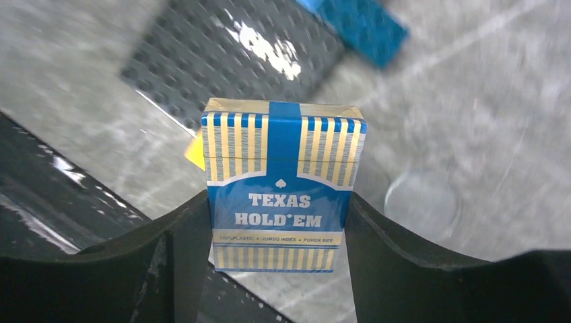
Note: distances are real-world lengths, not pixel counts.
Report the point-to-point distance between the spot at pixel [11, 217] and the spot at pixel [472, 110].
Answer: approximately 0.420 m
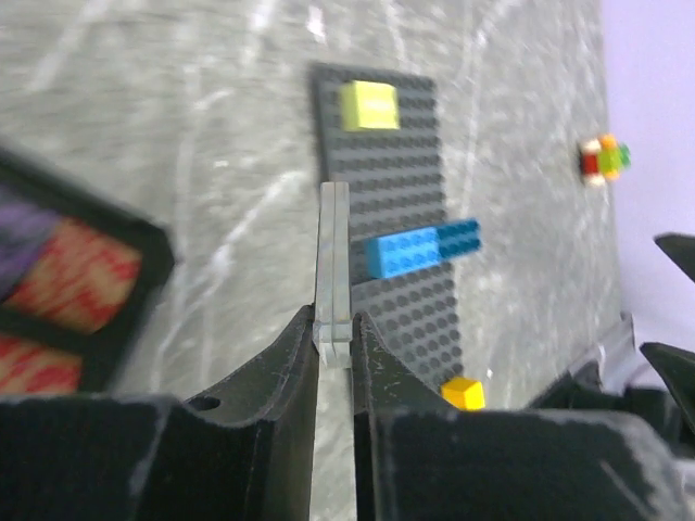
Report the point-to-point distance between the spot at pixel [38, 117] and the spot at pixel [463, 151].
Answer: approximately 0.367 m
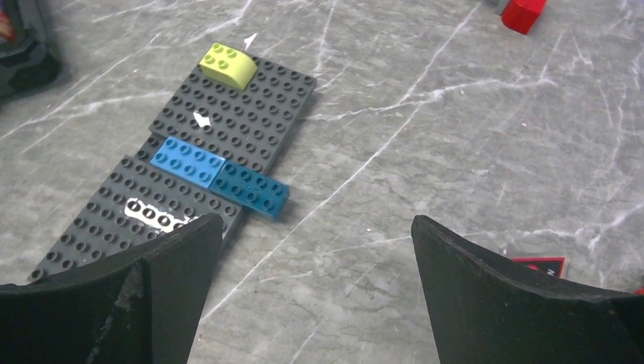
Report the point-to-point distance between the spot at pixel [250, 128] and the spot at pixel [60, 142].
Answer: approximately 0.200 m
